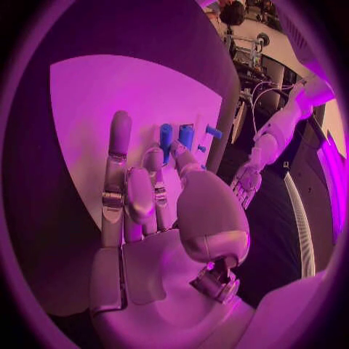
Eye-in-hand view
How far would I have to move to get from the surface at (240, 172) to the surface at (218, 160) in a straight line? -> 24.2 cm
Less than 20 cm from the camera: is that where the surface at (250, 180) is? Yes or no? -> no
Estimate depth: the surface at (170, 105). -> 13.5 cm
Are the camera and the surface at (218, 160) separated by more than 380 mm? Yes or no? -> yes
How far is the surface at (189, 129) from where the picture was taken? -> 14.8 cm
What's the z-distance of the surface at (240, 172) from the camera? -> 35.5 cm
